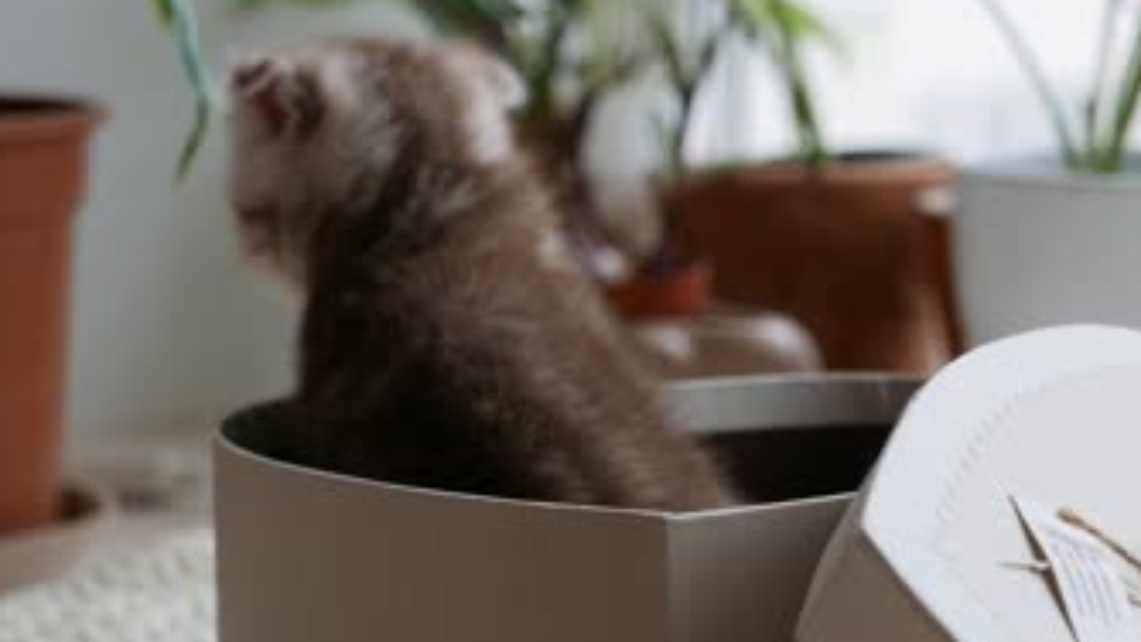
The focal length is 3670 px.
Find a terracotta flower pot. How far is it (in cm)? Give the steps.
Pixel: (831, 254)
Edges: (674, 189), (951, 302)
Apparent size = sqrt((951 - 674)^2 + (302 - 189)^2) = 299 px
Physical size ≈ 13.7 cm
Depth = focal length * physical size / apparent size = 3670 * 13.7 / 299 = 168.2 cm
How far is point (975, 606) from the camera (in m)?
0.967
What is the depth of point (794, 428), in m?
1.222
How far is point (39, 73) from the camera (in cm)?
171.8
